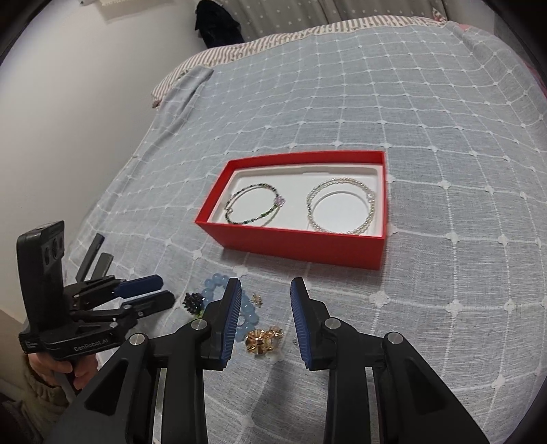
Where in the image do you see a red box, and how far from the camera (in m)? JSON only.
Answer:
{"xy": [297, 239], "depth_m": 0.165}

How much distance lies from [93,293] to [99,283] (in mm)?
20

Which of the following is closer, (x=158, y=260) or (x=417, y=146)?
(x=417, y=146)

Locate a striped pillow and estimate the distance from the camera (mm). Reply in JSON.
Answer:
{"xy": [239, 55], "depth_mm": 677}

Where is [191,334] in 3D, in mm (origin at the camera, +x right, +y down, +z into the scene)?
(-29, 40, 70)

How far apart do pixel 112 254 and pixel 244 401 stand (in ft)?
1.367

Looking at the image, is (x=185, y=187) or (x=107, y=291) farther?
(x=185, y=187)

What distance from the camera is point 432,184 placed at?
180 mm

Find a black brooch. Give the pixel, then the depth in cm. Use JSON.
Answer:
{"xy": [192, 302], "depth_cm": 20.9}

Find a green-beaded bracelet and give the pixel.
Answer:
(255, 205)

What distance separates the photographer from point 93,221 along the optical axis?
0.538 m

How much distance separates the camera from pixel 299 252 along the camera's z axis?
18.7cm

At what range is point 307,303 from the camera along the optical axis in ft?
0.308

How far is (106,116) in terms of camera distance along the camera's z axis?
40.76 inches

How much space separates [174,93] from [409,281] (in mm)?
1047

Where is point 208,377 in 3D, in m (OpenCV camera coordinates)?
(-0.057, 0.143, 0.162)

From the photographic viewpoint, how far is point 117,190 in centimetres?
57.9

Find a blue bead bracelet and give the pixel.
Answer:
(214, 285)

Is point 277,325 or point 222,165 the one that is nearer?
point 277,325

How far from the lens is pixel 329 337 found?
71mm

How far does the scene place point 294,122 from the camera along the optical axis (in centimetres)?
35.9

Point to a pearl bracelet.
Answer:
(339, 208)

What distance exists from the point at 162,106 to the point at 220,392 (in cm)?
105.2
